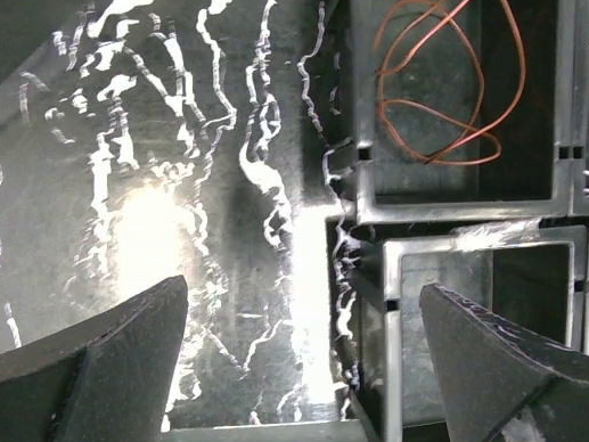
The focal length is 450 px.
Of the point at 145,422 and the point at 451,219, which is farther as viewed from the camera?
the point at 451,219

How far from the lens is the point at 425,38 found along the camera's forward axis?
27.4 centimetres

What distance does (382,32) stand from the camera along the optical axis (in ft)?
0.949

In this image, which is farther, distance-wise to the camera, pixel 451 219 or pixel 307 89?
pixel 307 89

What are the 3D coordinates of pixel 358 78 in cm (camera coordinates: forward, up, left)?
(21.6, 6.9, -3.1)

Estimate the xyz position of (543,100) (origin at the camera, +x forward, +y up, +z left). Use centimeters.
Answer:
(23.8, 6.6, -13.7)

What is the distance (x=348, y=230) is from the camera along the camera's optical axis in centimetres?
30.3

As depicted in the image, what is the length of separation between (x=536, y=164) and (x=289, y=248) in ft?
0.518

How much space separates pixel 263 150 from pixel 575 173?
0.601 feet

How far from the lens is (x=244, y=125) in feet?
0.947

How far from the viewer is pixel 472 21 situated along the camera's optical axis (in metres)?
0.296

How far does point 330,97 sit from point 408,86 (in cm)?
5.3

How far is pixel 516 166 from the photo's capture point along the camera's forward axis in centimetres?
26.2

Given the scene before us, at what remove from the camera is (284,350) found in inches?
12.01

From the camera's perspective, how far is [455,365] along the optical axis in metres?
0.115

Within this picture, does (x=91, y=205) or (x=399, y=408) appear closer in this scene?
(x=399, y=408)

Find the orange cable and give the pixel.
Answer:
(448, 71)

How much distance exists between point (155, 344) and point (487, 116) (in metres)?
0.263
